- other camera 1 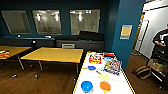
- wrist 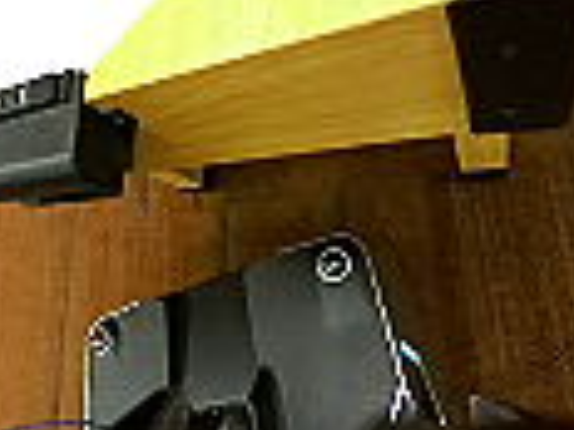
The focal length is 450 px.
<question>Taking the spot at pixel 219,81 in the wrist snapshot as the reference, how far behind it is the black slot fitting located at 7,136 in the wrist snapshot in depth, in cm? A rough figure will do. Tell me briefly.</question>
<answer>6 cm behind.</answer>
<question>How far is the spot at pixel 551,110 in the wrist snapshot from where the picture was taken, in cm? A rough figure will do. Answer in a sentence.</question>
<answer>It's 25 cm away.</answer>
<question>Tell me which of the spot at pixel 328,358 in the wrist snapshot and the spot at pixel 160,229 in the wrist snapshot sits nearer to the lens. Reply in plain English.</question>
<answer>The spot at pixel 328,358 in the wrist snapshot, I think.</answer>
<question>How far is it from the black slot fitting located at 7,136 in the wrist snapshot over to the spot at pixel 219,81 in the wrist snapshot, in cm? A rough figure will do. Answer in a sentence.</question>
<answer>That's roughly 18 cm.</answer>
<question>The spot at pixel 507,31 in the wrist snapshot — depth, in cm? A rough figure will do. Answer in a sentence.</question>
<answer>I'd estimate 19 cm.</answer>
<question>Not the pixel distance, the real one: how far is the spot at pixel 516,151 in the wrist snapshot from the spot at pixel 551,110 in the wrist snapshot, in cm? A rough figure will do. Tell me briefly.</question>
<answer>Roughly 73 cm.</answer>
